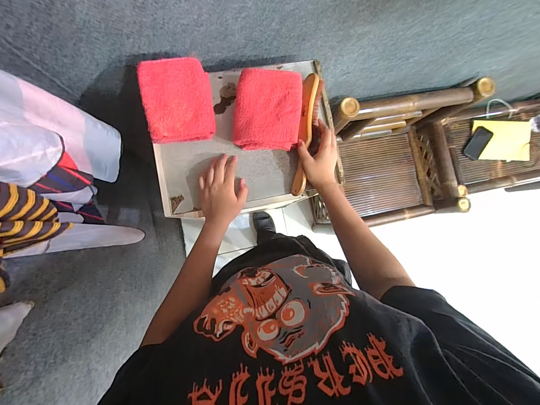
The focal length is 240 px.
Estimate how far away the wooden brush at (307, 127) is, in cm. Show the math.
Edges: (314, 73), (300, 194)
Physical size across the line of sight: about 26.5 cm
Apparent size = sqrt((314 - 300)^2 + (194 - 73)^2) = 122 px
Distance from the camera = focal length * physical size / apparent size = 240 * 26.5 / 122 = 52.1 cm
